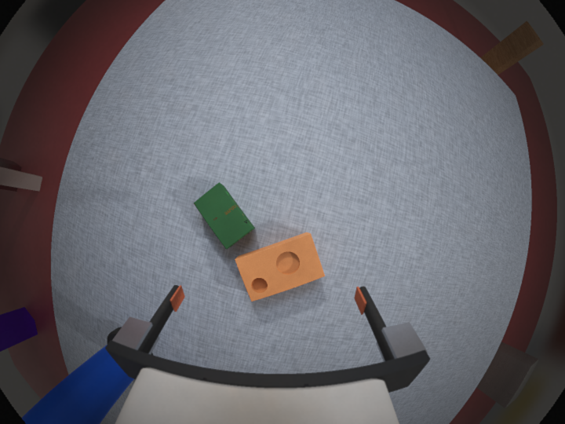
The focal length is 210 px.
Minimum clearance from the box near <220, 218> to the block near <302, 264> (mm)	14
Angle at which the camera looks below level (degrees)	86
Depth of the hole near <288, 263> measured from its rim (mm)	4
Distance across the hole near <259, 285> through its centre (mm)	18
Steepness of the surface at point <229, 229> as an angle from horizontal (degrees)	0
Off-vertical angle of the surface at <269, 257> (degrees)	90
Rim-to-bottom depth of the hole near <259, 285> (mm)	9
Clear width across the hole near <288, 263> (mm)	25
